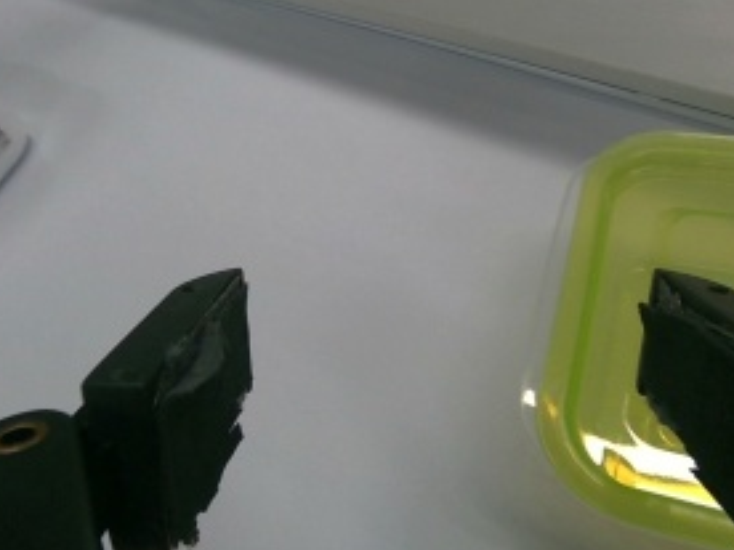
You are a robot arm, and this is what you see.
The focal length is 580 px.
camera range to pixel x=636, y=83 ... 23.2 centimeters
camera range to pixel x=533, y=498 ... 17.1 centimeters
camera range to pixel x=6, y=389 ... 24.1 centimeters
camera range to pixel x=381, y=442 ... 19.2 centimeters
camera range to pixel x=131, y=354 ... 7.4 centimeters
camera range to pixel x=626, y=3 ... 25.3 centimeters
